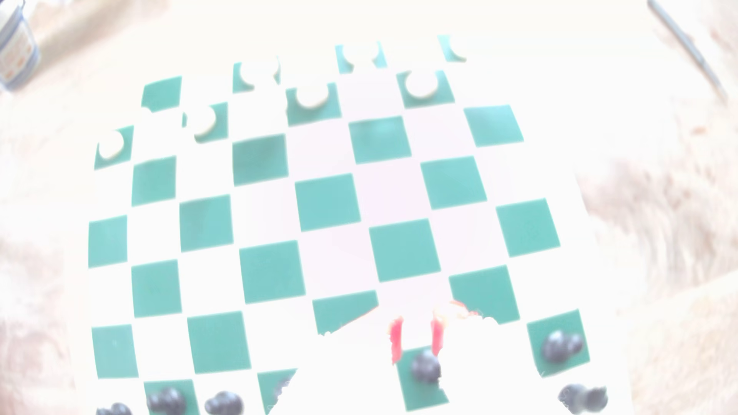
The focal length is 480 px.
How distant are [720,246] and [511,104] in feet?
0.637

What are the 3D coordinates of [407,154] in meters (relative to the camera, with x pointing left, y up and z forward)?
(-0.012, 0.037, 0.278)

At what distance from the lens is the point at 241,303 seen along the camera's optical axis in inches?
9.56

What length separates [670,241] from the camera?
0.266 metres

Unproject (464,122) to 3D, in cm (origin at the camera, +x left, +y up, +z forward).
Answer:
(-4.7, 5.9, 28.7)

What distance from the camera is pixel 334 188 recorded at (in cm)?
26.9

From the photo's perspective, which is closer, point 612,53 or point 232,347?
point 232,347

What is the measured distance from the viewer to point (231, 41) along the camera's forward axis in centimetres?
30.4

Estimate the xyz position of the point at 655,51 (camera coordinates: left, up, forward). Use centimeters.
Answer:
(-23.2, 14.4, 32.4)

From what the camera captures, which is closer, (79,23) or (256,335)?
(256,335)

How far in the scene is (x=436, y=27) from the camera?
31.2 cm

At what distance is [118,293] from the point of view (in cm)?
23.9

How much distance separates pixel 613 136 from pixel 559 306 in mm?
129

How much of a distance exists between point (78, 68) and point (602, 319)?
0.432 metres

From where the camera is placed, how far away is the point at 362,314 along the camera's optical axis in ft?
0.800

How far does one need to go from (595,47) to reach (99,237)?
1.257ft

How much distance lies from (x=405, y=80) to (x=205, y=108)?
0.432 feet

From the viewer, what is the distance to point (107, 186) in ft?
0.862

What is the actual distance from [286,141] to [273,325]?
0.361ft

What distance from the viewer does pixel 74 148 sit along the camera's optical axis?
0.271 m
